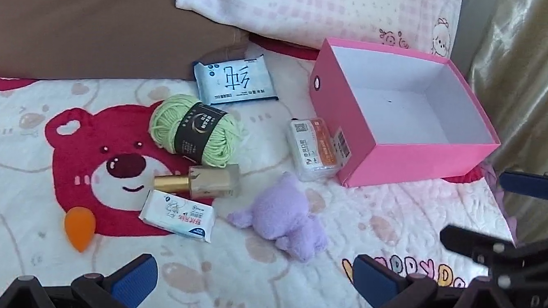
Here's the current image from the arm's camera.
With x increasing rightward, is the step dx from the image centre to the small white wipes packet seen at (177, 215) positive?
no
If the green yarn stays put and the purple plush toy is nudged so they touch, which way is the purple plush toy nudged, left or right, as the camera sees it?
left
Scanning the photo from the right edge inward, does the purple plush toy show up earlier than the small white wipes packet seen at (177, 215)?
yes
To drag a selection box from the center of the green yarn to the center of the small white wipes packet seen at (177, 215) in top-origin pixel coordinates, would the y displacement be negative or positive?
positive
